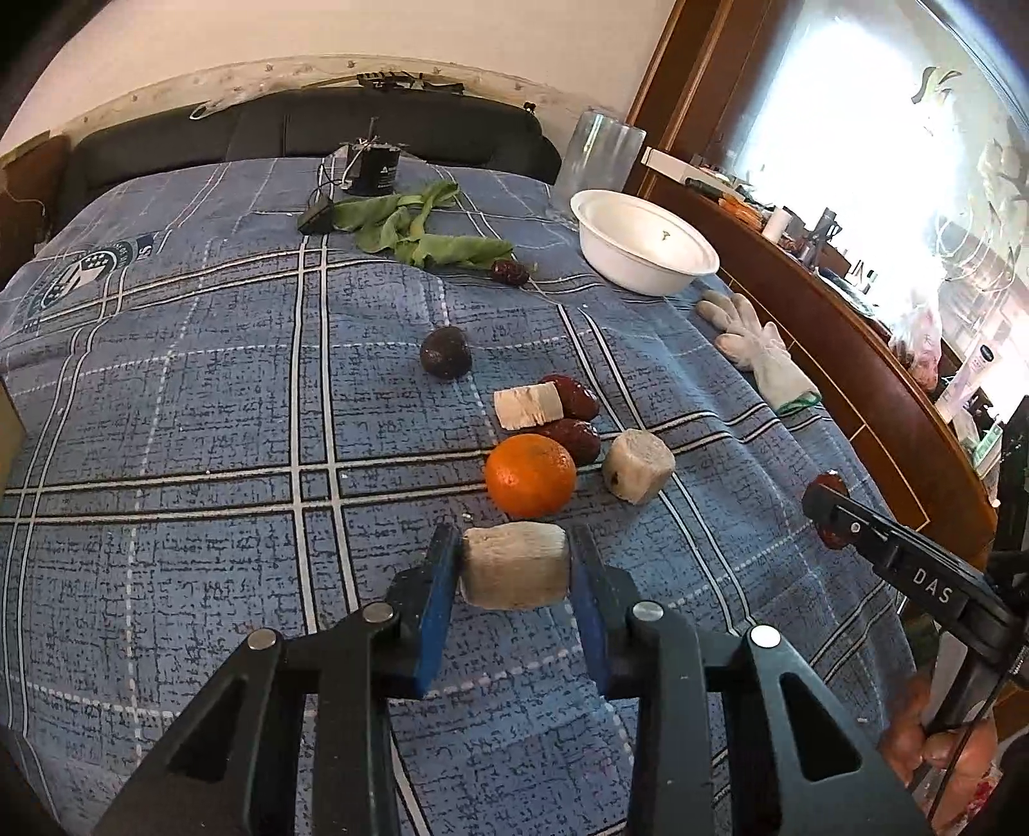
Given the dark round fruit at (445, 352) and the white bowl at (646, 241), return the one farther from the camera.
A) the white bowl
B) the dark round fruit
A)

Quick one: is the dark round fruit at (445, 352) under 4 cm wide?
A) No
B) Yes
B)

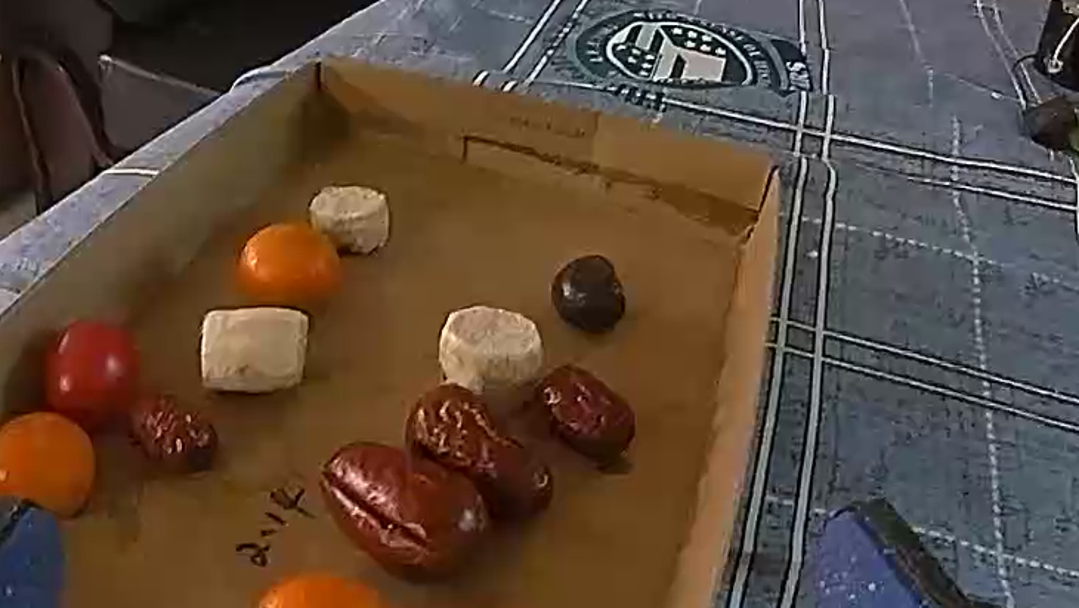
Given the largest date at (402, 508) and the dark round fruit at (590, 292), return the one farther from the camera.
A) the dark round fruit
B) the largest date
A)

